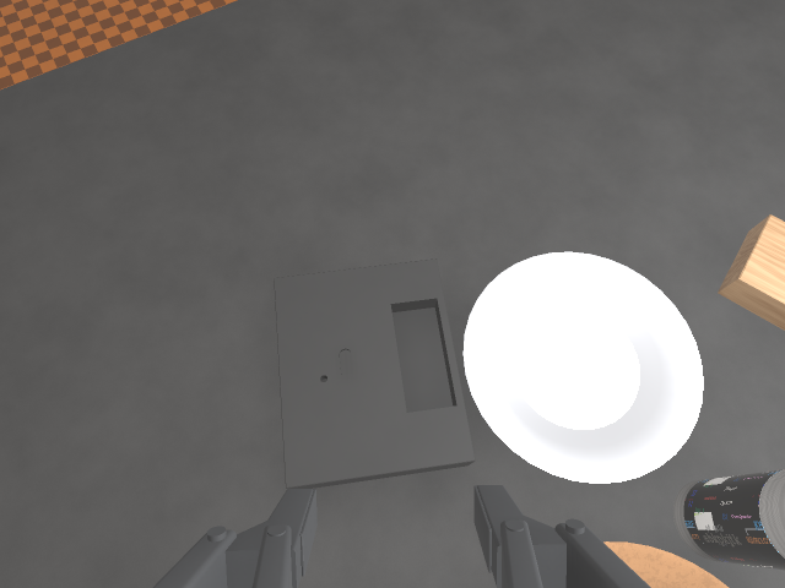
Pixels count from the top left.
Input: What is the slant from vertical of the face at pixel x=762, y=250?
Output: Around 88 deg
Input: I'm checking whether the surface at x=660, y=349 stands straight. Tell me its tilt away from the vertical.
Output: Around 64 deg
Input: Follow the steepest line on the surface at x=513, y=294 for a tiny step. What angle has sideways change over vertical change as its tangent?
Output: Around 63 deg
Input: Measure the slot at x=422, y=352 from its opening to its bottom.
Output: Around 0.7 inches
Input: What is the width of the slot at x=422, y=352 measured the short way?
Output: Around 1.4 inches
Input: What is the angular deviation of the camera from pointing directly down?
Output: Around 23 deg
